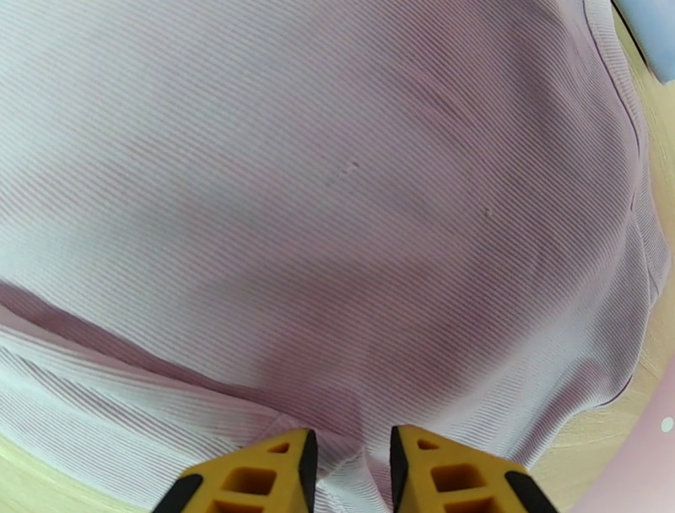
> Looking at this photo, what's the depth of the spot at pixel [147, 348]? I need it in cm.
Approximately 8.4 centimetres.
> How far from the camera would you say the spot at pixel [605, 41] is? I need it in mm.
Approximately 104 millimetres.
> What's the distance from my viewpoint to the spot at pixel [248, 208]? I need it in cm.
Approximately 8.4 centimetres.
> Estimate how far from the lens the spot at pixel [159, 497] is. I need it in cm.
Approximately 9.5 centimetres.
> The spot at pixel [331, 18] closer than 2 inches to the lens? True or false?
False.
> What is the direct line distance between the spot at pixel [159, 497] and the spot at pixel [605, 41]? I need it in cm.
Approximately 27.5 centimetres.
